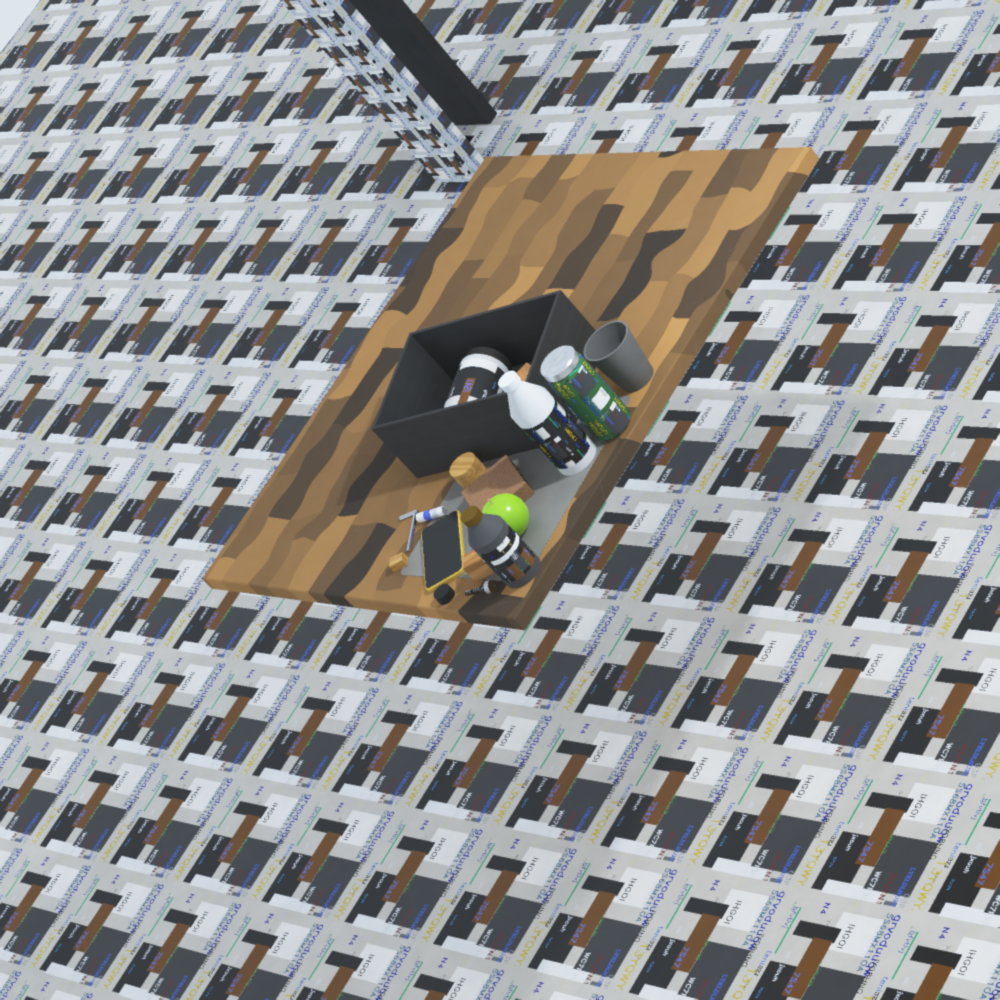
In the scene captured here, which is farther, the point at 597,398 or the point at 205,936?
the point at 205,936

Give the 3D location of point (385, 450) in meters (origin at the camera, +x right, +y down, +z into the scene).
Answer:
(-0.180, -0.078, 5.253)

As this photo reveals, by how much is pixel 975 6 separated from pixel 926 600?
1.607 metres

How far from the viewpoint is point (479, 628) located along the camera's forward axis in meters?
6.354

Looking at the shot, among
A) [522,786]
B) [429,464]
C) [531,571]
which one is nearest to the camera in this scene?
[531,571]

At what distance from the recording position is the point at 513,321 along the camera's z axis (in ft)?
16.717

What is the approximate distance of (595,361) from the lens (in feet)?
16.072

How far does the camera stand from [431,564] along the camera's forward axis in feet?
16.253

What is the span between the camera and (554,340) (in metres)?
4.978

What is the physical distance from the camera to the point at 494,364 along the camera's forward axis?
5104mm

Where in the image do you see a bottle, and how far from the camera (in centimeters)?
[500,547], 475.0 centimeters

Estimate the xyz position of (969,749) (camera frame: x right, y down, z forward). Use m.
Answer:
(0.751, 0.399, 5.342)

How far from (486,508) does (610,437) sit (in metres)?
0.211

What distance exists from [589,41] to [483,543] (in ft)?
9.982

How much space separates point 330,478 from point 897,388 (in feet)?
4.145

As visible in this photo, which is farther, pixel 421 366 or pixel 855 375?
pixel 855 375

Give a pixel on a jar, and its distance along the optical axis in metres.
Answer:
(585, 393), 4.839 metres

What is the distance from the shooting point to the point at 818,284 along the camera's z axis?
6.421m

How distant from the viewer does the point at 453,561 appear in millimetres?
4925
